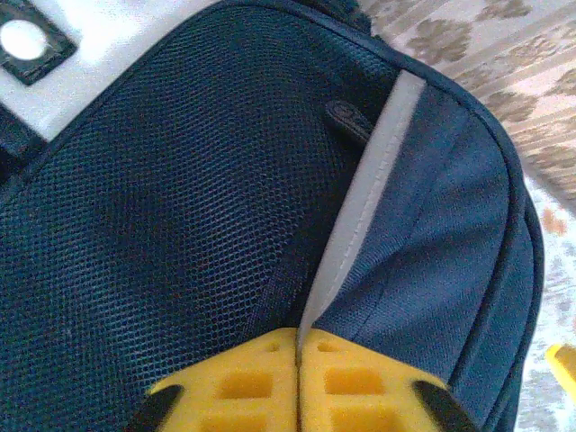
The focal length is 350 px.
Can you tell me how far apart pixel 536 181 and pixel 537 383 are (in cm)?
29.0

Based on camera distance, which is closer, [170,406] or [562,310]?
[170,406]

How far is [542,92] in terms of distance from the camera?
0.41 m

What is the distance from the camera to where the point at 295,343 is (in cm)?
8.1

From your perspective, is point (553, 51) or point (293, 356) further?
point (553, 51)

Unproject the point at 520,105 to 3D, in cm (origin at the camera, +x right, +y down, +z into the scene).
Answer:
(29.4, -14.2, 44.4)

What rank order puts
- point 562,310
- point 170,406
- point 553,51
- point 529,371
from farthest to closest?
point 562,310
point 529,371
point 553,51
point 170,406

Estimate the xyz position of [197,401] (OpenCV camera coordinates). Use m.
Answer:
(-0.016, 0.032, 0.059)

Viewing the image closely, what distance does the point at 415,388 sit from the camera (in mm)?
62

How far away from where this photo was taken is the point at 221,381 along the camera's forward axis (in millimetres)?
69

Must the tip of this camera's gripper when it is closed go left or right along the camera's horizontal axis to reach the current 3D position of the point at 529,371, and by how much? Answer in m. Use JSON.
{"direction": "right", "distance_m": 0.316}

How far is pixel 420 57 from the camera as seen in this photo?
416 mm

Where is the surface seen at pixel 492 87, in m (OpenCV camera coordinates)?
(0.250, -0.160, 0.430)

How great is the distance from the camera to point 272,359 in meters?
0.07

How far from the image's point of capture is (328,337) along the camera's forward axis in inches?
3.29

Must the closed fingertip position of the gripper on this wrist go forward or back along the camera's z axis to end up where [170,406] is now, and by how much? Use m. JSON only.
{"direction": "back", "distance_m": 0.036}

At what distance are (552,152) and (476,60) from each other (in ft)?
0.72

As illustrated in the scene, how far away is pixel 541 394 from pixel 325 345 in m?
0.56

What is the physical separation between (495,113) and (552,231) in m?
0.21

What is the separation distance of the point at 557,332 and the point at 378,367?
59.6 cm

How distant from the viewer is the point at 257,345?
0.263 ft

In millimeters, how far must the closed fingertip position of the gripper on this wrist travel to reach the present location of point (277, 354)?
20

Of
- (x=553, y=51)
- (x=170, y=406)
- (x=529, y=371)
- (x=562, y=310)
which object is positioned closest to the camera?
(x=170, y=406)

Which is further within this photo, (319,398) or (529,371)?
(529,371)

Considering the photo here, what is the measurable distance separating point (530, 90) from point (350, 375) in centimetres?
47.9

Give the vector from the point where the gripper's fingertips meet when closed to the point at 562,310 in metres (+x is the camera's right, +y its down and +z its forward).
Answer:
(0.407, 0.107, 0.430)

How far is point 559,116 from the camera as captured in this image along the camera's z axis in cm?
44.2
